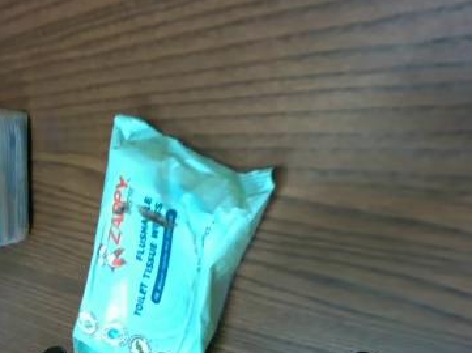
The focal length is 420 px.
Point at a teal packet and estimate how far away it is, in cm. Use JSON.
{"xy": [182, 205], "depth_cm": 17.4}
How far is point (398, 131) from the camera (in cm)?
15.6
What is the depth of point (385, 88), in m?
0.155
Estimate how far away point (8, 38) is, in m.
0.233
